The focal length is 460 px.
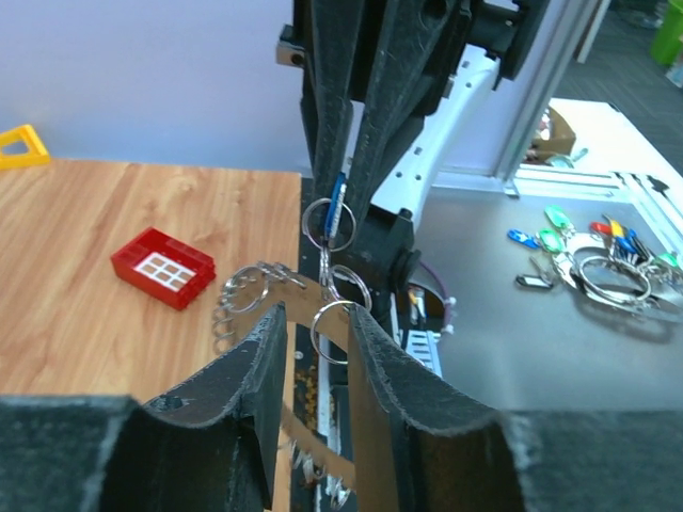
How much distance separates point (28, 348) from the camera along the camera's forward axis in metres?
0.447

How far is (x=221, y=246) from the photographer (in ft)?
1.901

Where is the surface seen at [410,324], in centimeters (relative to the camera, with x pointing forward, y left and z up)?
(53.3, -7.8, -7.9)

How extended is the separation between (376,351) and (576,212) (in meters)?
0.722

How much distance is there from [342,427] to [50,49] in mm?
631

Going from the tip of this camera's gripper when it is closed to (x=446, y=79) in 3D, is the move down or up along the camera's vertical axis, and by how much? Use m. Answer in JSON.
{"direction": "up", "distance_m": 0.092}

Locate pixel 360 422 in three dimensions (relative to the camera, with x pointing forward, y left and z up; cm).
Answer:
(10.3, -0.4, -3.7)

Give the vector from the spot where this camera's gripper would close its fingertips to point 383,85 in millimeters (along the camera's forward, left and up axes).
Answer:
(1, -21, 74)

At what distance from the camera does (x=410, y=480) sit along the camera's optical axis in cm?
5.6

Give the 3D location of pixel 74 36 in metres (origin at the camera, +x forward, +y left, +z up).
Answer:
(0.610, 0.365, 0.299)

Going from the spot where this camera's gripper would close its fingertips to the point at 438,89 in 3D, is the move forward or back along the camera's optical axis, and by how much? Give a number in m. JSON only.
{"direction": "forward", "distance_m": 0.046}

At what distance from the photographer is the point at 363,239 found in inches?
16.87

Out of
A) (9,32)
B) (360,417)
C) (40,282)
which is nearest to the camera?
(360,417)

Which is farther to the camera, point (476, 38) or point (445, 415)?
point (476, 38)

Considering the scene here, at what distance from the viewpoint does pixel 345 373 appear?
0.474 m

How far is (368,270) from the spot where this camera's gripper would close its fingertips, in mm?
276

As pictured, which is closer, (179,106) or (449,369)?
(449,369)

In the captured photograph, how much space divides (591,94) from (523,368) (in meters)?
3.186

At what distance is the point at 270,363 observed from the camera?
0.100 metres

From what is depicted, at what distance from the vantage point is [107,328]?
47.7 cm

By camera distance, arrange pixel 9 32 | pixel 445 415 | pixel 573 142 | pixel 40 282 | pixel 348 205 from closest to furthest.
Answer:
pixel 445 415
pixel 348 205
pixel 40 282
pixel 9 32
pixel 573 142

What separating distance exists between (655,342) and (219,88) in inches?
26.08

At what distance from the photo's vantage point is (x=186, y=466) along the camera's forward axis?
44 millimetres

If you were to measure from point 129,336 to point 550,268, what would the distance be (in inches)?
20.73

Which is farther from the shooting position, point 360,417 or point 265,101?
point 265,101

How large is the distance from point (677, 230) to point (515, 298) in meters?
0.341

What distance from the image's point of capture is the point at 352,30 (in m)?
0.148
